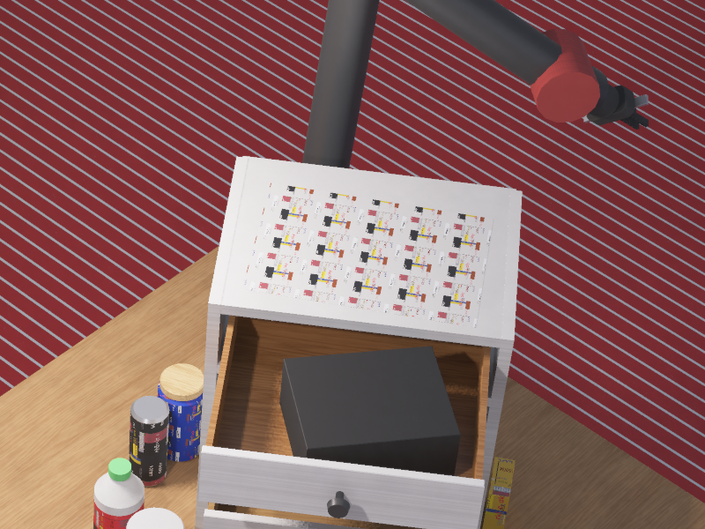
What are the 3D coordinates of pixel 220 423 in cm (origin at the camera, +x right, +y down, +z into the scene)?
(-16.4, 19.7, 297.0)

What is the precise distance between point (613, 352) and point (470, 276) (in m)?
1.94

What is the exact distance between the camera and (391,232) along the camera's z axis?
3.10m

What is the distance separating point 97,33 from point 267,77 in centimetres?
42.0

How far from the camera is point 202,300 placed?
3617mm

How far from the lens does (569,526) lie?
131.59 inches

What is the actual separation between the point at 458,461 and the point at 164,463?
0.53 meters

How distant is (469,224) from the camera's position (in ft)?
10.27

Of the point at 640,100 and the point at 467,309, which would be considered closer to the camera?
the point at 467,309

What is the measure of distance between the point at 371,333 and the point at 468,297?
13.7 centimetres

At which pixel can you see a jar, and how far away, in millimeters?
[182,409], 3292 millimeters

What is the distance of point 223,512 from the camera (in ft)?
9.94

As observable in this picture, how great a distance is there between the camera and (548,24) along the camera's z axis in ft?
18.91

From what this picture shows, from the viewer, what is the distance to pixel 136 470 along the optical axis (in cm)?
331.1

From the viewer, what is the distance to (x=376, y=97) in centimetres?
549.9

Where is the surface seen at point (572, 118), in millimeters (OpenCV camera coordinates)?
(303, -201, 3293)

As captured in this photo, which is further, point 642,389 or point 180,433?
point 642,389

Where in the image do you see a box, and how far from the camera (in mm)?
[371,410], 2899 mm

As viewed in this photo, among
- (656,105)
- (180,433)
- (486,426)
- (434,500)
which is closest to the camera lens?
(434,500)
